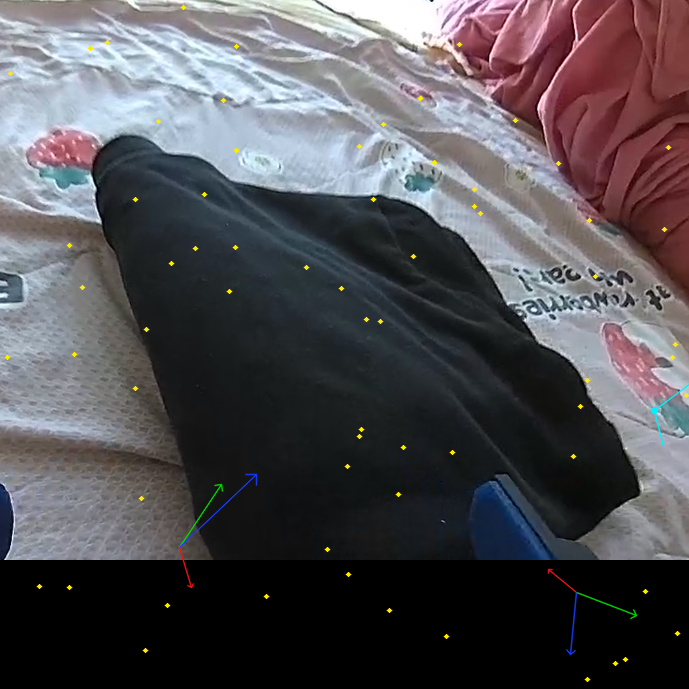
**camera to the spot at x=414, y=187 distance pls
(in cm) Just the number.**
48.7

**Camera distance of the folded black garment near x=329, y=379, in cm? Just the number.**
18.9

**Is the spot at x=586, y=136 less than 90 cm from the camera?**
yes

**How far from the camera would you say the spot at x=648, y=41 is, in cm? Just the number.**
52.9

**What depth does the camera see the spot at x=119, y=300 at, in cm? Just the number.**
26.7

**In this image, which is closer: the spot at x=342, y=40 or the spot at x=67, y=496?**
spot at x=67, y=496

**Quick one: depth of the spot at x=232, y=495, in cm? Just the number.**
16.4

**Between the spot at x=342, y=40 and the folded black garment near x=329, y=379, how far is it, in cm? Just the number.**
65.7

